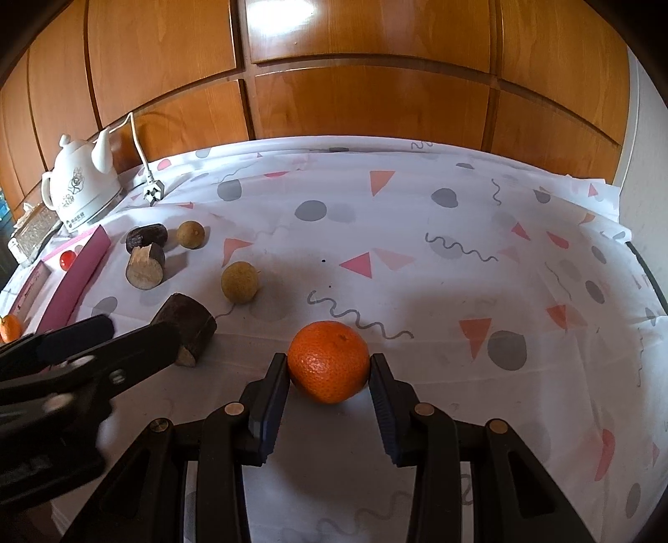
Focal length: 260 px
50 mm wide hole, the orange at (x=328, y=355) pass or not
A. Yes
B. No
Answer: A
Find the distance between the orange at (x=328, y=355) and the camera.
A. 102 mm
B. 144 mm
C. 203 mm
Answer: A
